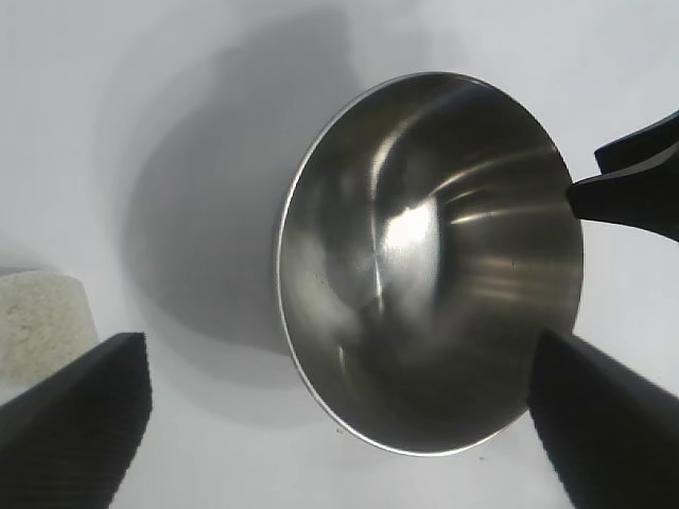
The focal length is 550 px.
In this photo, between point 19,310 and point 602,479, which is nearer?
point 602,479

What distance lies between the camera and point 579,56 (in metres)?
0.47

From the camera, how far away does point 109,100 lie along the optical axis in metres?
0.32

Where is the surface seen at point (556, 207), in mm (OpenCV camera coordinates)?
(121, -17, 316)

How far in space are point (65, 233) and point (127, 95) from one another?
0.292ft

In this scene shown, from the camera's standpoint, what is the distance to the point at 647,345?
510mm

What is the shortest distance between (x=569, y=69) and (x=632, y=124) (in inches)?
3.44

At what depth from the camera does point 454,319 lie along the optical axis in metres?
0.35

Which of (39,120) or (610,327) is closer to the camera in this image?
(39,120)

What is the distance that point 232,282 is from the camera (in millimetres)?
357

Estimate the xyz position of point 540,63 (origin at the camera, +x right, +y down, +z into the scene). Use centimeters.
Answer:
(16.1, -14.4, 45.3)

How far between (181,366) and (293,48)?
22.3cm

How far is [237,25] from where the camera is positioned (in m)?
0.36

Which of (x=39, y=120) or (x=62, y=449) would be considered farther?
(x=39, y=120)

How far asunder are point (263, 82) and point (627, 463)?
0.33 meters

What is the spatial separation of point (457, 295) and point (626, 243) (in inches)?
8.69

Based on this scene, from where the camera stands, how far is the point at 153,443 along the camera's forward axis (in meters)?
0.34

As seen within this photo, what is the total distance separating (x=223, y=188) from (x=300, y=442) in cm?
18.6

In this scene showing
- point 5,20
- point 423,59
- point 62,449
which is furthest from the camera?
point 423,59

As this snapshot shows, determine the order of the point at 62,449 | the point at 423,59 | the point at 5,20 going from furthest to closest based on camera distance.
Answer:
the point at 423,59 > the point at 5,20 > the point at 62,449

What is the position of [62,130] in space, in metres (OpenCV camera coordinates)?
(-0.160, -0.060, 0.309)

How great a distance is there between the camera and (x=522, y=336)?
323 millimetres

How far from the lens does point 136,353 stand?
115 mm
